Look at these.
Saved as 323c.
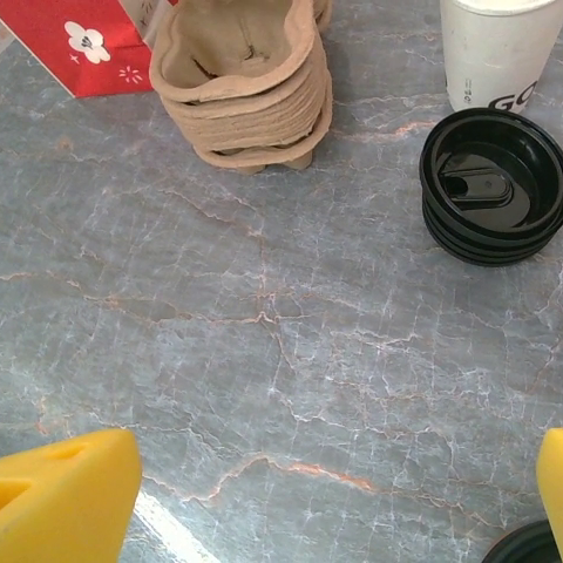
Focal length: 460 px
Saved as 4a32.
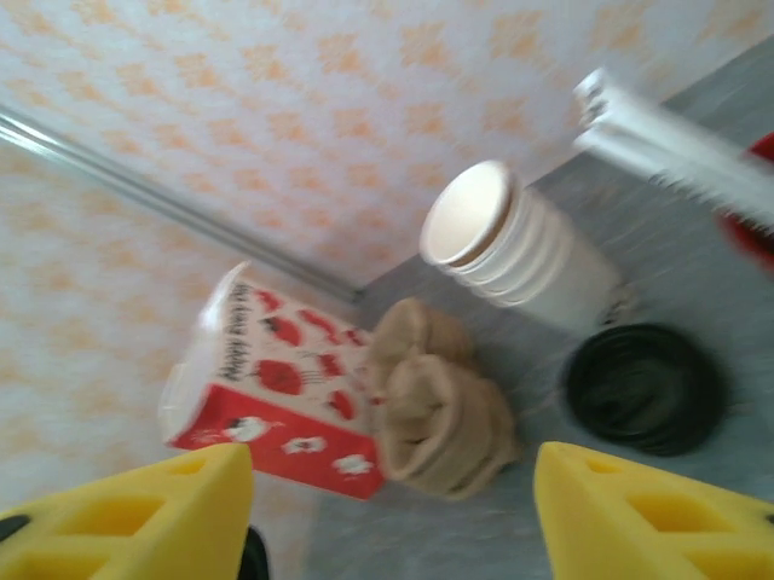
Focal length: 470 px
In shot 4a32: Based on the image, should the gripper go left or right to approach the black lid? Right
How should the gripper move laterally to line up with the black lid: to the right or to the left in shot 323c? Right
